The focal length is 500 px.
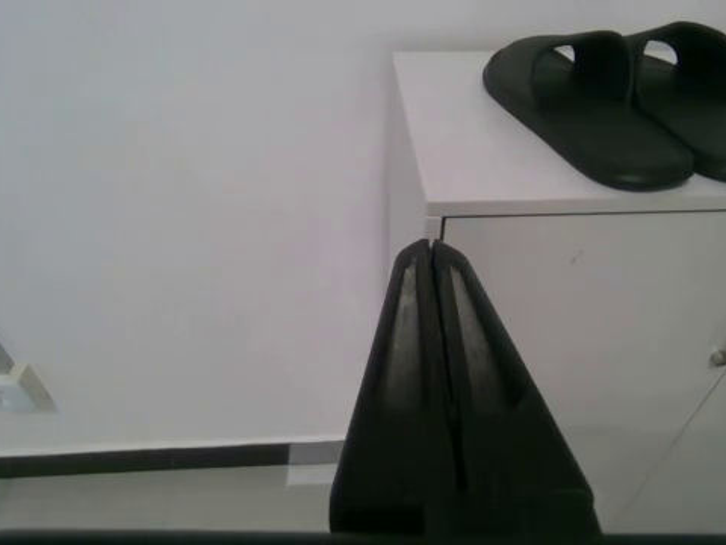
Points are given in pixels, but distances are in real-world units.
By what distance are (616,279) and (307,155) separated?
1.087 feet

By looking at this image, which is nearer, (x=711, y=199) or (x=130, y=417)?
(x=711, y=199)

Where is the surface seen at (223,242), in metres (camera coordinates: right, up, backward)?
(-0.160, 0.034, -0.569)

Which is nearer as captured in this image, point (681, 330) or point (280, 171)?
point (681, 330)

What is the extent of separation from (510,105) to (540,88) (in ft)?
0.086

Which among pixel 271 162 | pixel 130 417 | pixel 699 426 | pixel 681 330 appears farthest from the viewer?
pixel 130 417

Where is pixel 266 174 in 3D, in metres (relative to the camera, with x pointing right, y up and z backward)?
(-0.101, 0.102, -0.519)

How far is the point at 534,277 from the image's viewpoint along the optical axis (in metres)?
0.266

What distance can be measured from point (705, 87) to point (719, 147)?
88 millimetres

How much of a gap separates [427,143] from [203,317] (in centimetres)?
45.3

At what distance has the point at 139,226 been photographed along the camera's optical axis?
551 mm

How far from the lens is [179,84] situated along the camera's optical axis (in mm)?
461

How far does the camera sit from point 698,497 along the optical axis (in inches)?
19.29

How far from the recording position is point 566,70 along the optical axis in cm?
34.6

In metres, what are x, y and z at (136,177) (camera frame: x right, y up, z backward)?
(-0.233, 0.097, -0.516)

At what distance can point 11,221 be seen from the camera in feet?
1.781

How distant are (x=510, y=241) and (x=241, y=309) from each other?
452 millimetres

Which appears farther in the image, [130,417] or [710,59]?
[130,417]

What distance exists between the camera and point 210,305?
0.626 metres

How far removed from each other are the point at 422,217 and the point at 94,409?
71.0 centimetres

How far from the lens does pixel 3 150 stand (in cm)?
49.5

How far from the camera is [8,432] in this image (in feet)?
2.556

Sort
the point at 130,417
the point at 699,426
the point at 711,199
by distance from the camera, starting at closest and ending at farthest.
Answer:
1. the point at 711,199
2. the point at 699,426
3. the point at 130,417
